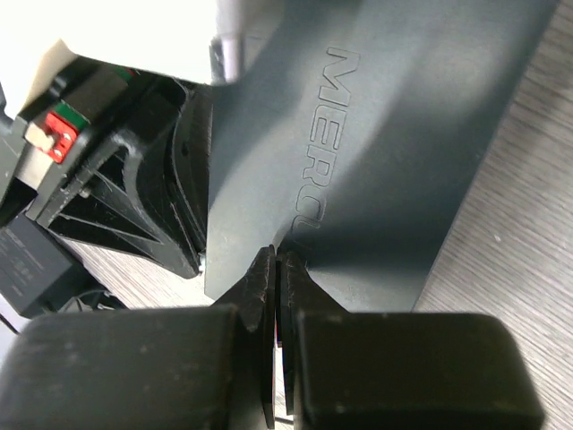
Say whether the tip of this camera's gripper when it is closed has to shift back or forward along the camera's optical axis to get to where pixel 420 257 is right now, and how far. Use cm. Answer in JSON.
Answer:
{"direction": "back", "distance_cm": 2.6}

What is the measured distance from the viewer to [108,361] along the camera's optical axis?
31 mm

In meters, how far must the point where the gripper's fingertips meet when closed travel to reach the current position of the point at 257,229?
0.017

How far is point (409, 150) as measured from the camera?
0.368 feet

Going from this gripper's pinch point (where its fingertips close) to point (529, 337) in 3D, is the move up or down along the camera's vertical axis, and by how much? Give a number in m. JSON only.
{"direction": "down", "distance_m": 0.030}

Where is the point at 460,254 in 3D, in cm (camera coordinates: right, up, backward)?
(6.8, -1.6, -13.7)

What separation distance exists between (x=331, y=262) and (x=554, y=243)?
0.256 feet

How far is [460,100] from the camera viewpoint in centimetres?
10.2

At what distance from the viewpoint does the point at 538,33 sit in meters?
0.090

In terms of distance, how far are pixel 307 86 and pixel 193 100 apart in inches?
1.90

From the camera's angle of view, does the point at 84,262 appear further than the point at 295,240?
Yes

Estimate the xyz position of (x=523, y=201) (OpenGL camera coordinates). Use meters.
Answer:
(0.081, 0.005, -0.119)

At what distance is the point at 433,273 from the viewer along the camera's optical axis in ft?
0.479

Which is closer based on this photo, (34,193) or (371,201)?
(371,201)

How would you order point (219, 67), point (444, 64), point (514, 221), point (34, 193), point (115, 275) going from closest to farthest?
point (219, 67) < point (444, 64) < point (514, 221) < point (34, 193) < point (115, 275)

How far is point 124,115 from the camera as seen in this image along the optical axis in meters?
0.103

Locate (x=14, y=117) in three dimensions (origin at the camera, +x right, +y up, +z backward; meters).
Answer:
(-0.072, 0.025, -0.091)

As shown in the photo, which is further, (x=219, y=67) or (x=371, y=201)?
(x=371, y=201)

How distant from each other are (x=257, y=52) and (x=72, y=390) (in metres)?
0.123

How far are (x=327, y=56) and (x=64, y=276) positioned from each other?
296 millimetres

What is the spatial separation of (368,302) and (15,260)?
0.318 m

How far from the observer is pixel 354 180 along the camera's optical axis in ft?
0.411

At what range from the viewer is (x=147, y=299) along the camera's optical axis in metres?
0.277

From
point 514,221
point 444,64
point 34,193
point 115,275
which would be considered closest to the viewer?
point 444,64

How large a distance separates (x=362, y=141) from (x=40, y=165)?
10.3 cm

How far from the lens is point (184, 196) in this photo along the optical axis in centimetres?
16.5

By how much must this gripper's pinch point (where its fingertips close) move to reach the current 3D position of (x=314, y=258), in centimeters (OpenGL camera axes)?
(1.4, 0.0, 0.4)
